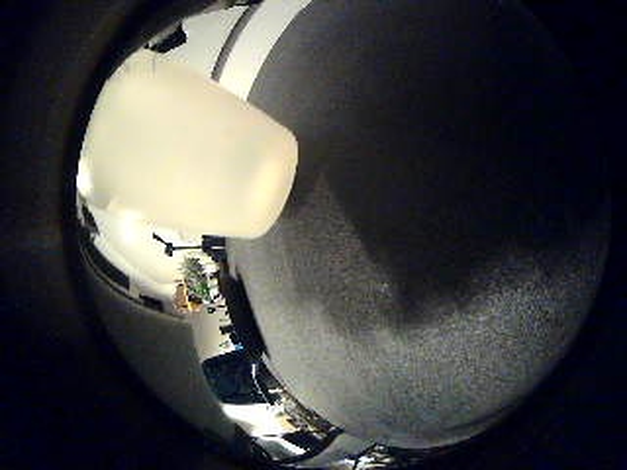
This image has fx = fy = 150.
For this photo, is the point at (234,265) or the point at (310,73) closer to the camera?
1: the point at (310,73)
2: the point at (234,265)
1: the point at (310,73)
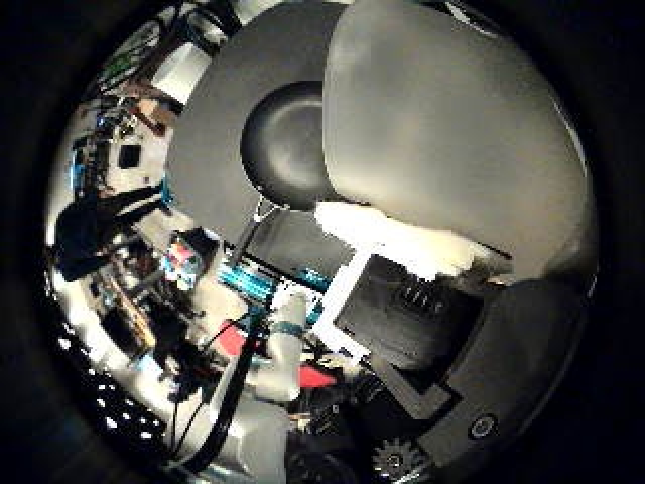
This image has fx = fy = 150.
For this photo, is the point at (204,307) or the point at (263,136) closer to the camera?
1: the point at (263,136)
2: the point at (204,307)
1: the point at (263,136)
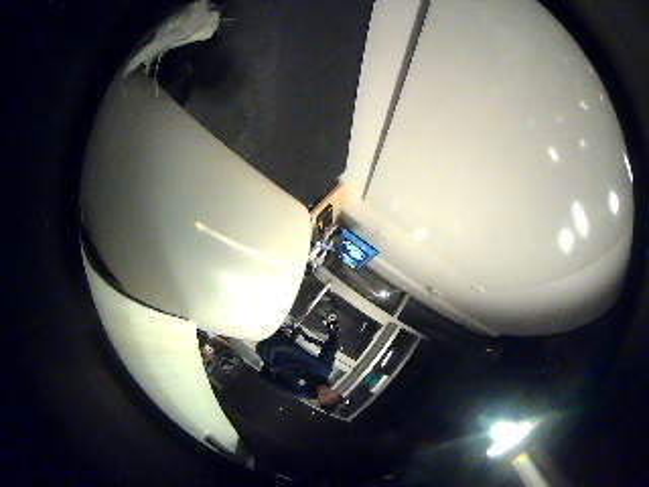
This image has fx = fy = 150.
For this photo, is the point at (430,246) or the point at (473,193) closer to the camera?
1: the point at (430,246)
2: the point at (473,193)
2: the point at (473,193)
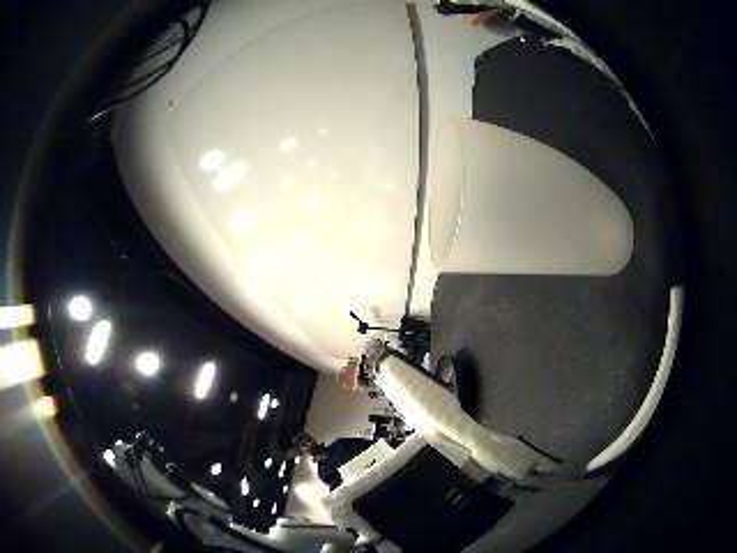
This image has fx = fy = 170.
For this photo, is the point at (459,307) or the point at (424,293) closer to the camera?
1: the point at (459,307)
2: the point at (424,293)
1: the point at (459,307)
